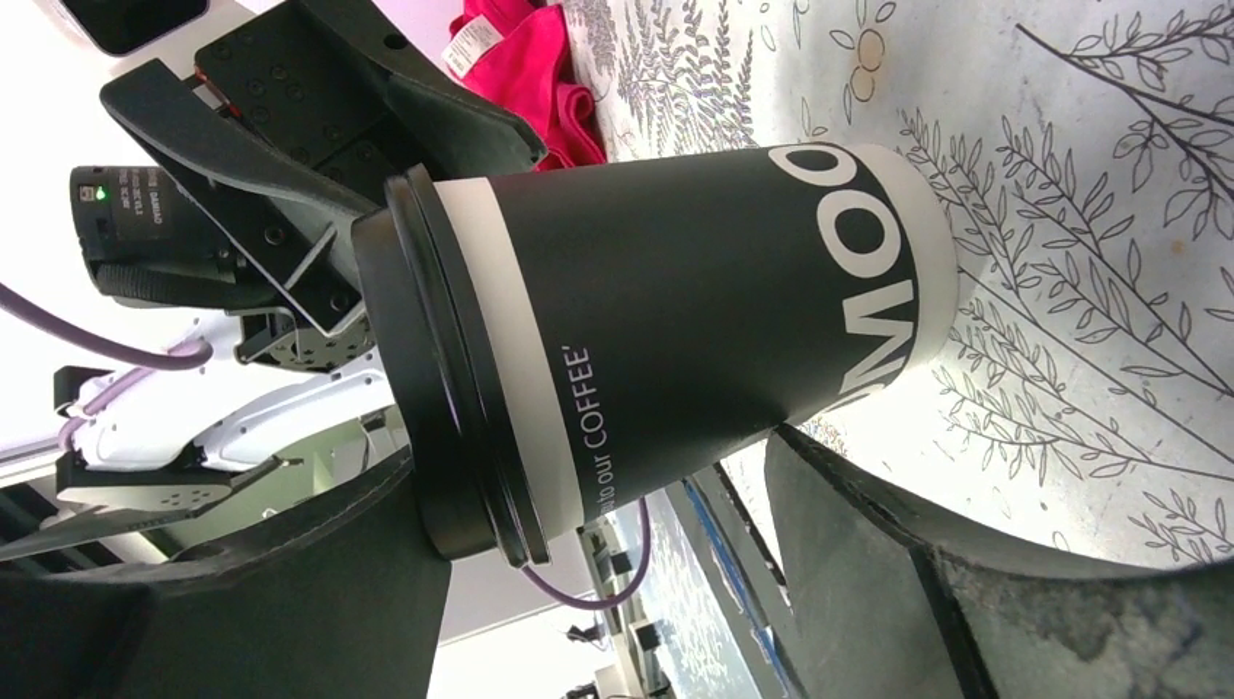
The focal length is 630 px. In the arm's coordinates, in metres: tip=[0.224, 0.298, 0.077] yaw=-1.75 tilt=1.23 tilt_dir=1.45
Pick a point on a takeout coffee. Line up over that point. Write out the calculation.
Takeout coffee: pixel (700, 306)
Spot straight below the gripper: (901, 345)
Error right in the image ≈ 0.004 m
Error up in the image ≈ 0.043 m
Image right, in the arm's axes = (cos(yaw), sin(yaw)) = (cos(-1.75), sin(-1.75)) = (-0.178, -0.984)
Image up, in the arm's axes = (-sin(yaw), cos(yaw)) = (0.984, -0.178)
Move = error right * image right + error up * image up = 0.004 * (-0.178, -0.984) + 0.043 * (0.984, -0.178) = (0.042, -0.012) m
New position = tip + move = (0.224, 0.298) + (0.042, -0.012) = (0.266, 0.286) m
Length of the move = sqrt(0.042^2 + (-0.012)^2) = 0.044 m
Lined up already (within 0.02 m)? 0.044 >= 0.02, so no
